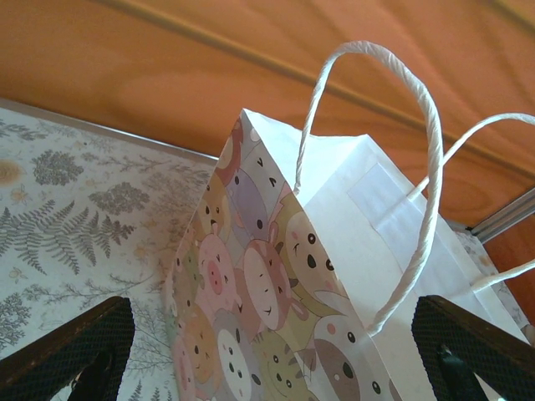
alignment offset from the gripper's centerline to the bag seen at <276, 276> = Right by 2 millimetres / down by 49 millimetres
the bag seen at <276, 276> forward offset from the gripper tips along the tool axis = 75 millimetres
